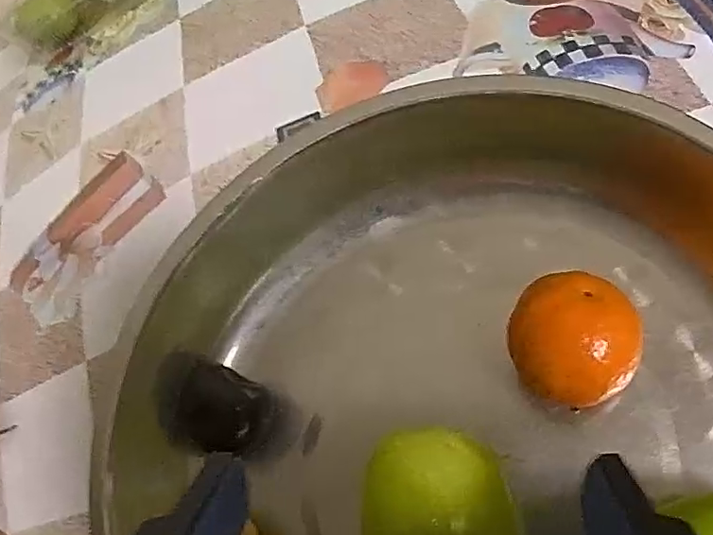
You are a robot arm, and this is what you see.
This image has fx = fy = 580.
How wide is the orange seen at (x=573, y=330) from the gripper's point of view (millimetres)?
36

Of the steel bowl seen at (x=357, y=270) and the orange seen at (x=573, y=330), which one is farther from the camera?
steel bowl

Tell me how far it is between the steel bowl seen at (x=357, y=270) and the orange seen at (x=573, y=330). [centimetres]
8

